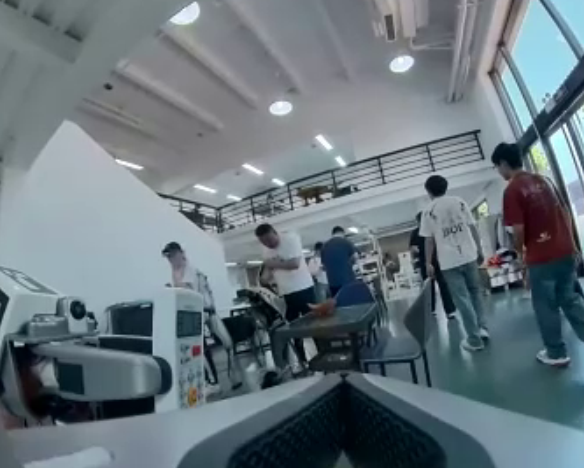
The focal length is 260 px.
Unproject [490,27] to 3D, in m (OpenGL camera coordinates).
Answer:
(2.989, 3.488, -2.944)

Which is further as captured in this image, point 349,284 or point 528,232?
point 349,284

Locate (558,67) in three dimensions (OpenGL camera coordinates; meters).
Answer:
(3.259, 2.276, -2.040)

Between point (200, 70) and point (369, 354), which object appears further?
point (200, 70)

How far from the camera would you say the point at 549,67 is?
7.292 feet

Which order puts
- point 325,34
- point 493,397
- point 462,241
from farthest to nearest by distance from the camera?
point 325,34, point 462,241, point 493,397

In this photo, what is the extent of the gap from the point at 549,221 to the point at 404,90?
18.712ft

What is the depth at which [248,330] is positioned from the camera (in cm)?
319.6

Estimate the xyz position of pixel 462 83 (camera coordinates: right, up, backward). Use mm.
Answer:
(3558, 3426, -4653)

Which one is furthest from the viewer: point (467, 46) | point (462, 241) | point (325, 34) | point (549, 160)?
point (325, 34)

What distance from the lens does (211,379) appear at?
95.73 inches

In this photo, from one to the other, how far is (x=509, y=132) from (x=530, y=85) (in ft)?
3.77

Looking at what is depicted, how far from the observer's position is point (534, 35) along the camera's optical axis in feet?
7.50

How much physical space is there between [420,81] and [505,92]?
87.88 inches

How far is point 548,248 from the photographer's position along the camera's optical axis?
120.9cm

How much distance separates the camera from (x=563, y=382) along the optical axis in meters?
0.93

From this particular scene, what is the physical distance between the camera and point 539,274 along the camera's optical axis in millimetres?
1271

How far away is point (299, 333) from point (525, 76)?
5020mm

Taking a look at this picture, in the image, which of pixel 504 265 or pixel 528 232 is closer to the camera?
pixel 528 232

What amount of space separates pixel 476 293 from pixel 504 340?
1.737ft

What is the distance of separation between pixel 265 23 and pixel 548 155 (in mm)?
5626

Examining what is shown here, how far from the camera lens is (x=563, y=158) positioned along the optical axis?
2.51 metres

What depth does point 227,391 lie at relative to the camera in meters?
2.39
